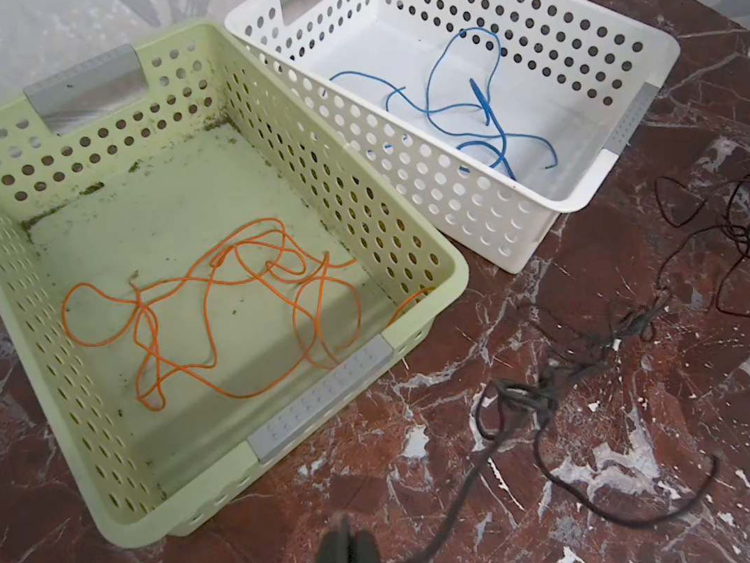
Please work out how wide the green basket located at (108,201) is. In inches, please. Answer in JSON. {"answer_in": 8.4}
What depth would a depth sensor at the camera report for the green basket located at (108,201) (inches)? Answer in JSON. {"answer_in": 15.0}
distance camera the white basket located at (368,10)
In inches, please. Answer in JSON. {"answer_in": 19.3}
